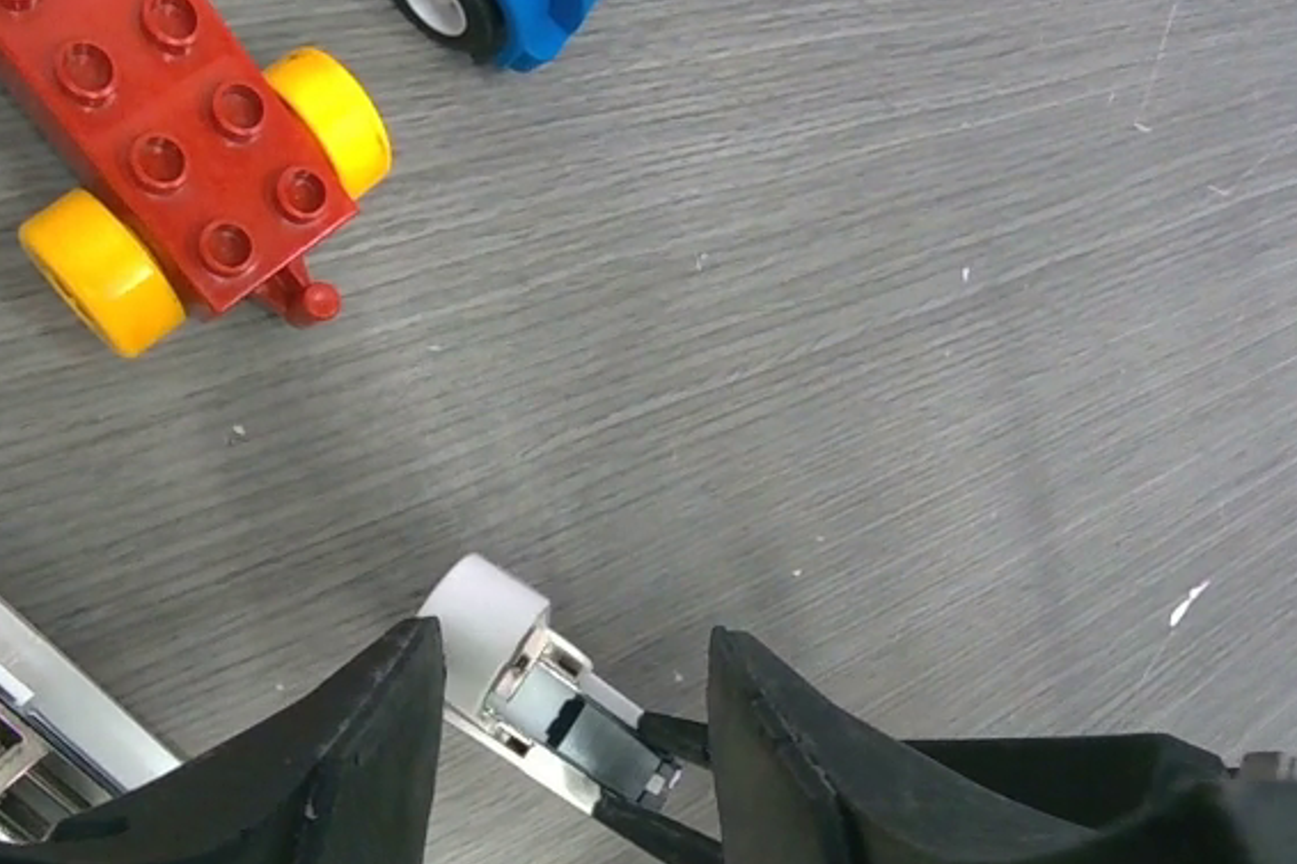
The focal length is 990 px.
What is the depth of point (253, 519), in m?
0.198
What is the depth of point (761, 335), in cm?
25.5
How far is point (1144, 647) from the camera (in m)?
0.349
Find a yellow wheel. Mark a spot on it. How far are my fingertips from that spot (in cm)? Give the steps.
Where the fingertips would meet: at (567, 648), depth ~ 14.9 cm
Yellow wheel: at (92, 257), depth ~ 15.7 cm
Forward = object depth - fingertip depth = 15.7 - 14.9 = 0.8 cm
Right of the fingertips ~ -7.6 cm
Down from the fingertips ~ -6.1 cm
Total distance = sqrt(forward**2 + right**2 + down**2) = sqrt(0.8**2 + (-7.6)**2 + (-6.1)**2) = 9.8 cm
